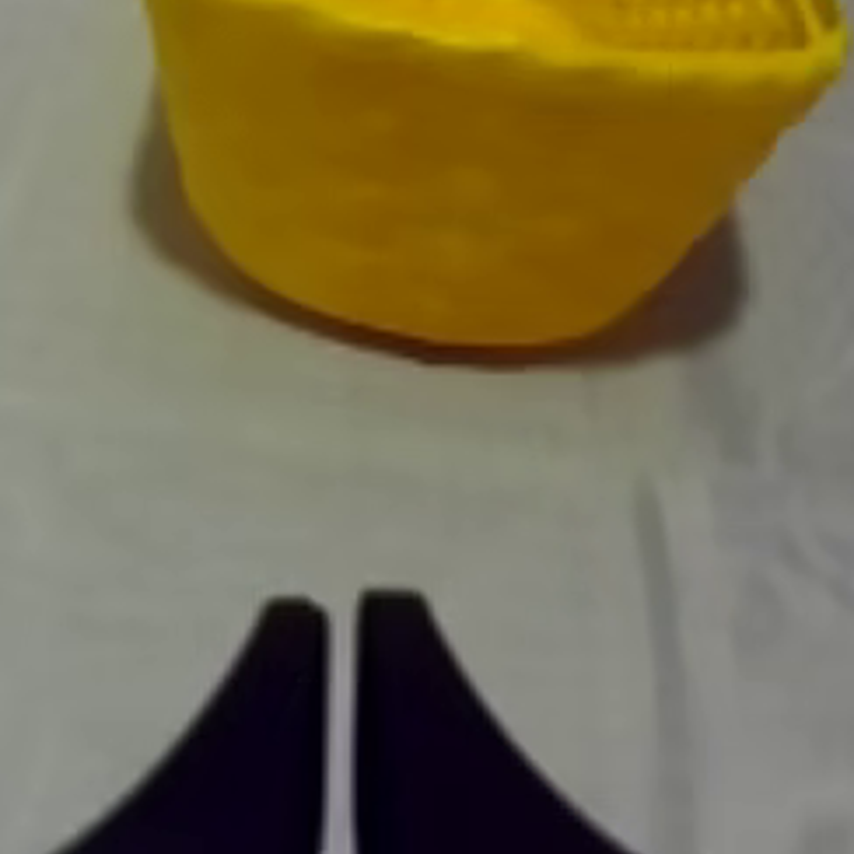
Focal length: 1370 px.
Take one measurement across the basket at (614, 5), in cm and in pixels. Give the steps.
Actual size ≈ 17.0 cm
Edges: (155, 38), (845, 38)
Size in pixels = 845 − 155 = 690 px
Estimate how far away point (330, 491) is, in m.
0.329
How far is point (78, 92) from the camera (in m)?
0.416
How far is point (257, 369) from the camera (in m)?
0.353
